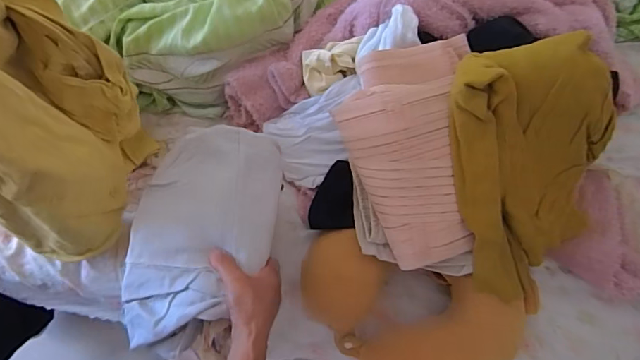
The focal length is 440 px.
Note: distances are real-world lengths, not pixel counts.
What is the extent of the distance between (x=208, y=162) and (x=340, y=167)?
0.211 m

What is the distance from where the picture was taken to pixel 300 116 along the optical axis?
69.2 cm

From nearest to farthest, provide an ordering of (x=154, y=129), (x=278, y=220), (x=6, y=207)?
(x=6, y=207) < (x=278, y=220) < (x=154, y=129)

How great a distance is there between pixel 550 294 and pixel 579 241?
0.305 ft

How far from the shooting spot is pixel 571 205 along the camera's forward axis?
60.7 cm

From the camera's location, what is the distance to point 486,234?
0.547 metres

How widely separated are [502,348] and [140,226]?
1.544 ft

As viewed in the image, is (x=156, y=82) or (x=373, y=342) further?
(x=156, y=82)

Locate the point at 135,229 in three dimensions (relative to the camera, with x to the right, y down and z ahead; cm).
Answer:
(-22.7, 6.1, 54.4)

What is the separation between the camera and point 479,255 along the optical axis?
21.99 inches

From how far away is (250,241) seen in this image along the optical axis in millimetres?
509

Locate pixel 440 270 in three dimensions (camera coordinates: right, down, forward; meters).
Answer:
(0.161, 0.120, 0.592)

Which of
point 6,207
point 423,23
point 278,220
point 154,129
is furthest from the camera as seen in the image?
point 154,129

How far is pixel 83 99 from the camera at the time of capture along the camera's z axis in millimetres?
564

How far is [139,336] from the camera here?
1.607 ft

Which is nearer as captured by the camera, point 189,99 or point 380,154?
point 380,154

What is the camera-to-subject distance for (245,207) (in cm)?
53.2

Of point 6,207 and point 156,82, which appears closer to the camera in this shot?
point 6,207

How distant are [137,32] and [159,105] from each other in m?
0.125

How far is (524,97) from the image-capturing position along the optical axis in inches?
21.58

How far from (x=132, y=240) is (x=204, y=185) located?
108mm

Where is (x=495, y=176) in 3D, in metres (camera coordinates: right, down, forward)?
(0.214, -0.005, 0.539)

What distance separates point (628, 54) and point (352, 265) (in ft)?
2.297
